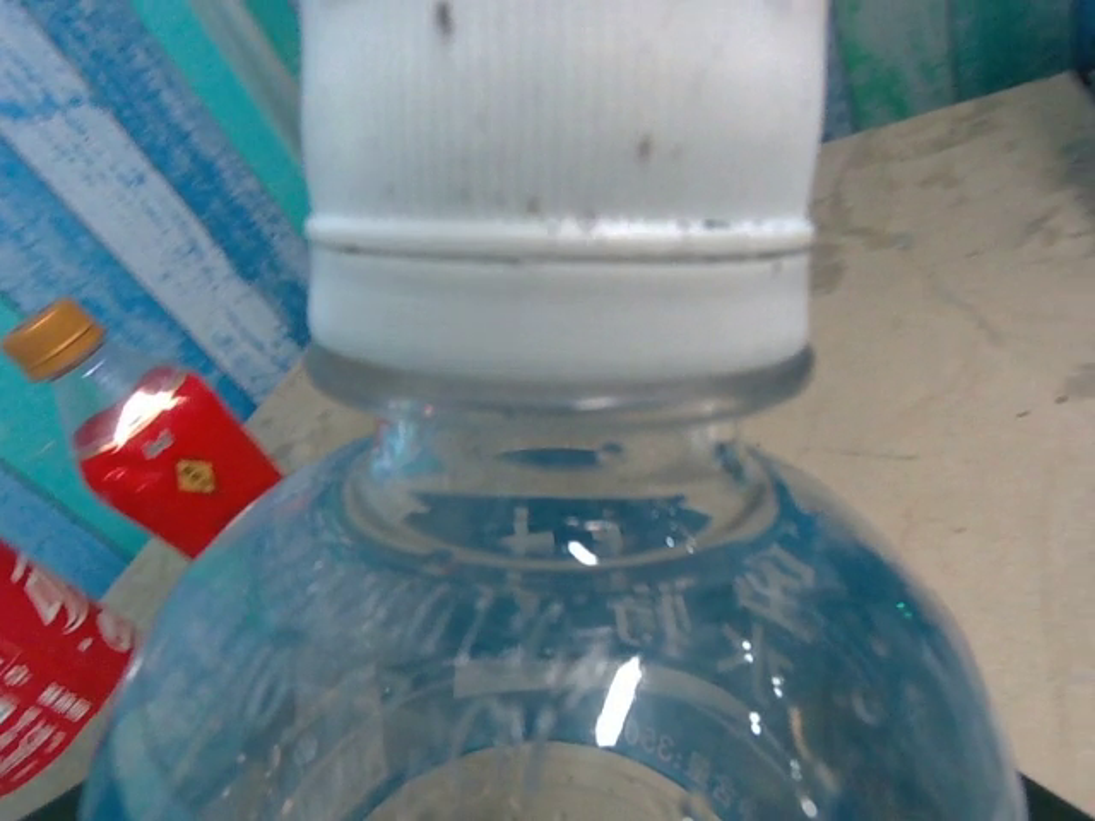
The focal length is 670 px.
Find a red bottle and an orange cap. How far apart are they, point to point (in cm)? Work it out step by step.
Red bottle: pixel (165, 454), depth ≈ 25.5 cm
Orange cap: pixel (55, 341), depth ≈ 24.0 cm
Offset in the image plane ≈ 5.3 cm
Depth offset = 25.5 − 24.0 = 1.5 cm
Distance = √(offset in the image plane² + depth offset²) = √(5.3² + 1.5²) = 5.5 cm
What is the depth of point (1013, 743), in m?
0.208
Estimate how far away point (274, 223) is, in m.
0.741
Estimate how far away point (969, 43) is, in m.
0.539
